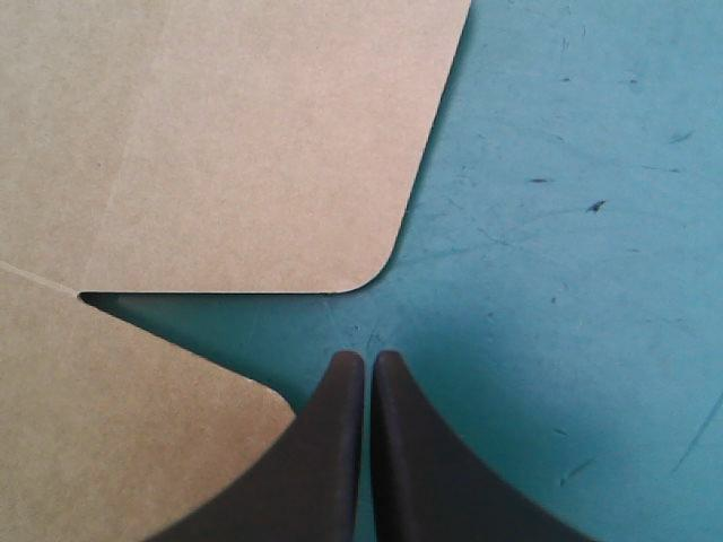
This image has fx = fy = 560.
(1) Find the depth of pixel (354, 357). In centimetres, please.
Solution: around 11.4 centimetres
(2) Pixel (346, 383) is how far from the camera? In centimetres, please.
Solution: around 10.1 centimetres
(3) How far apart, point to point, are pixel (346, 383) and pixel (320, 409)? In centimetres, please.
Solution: around 1.0 centimetres
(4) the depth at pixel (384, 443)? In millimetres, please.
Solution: around 86 millimetres
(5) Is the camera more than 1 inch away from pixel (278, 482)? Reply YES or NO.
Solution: YES
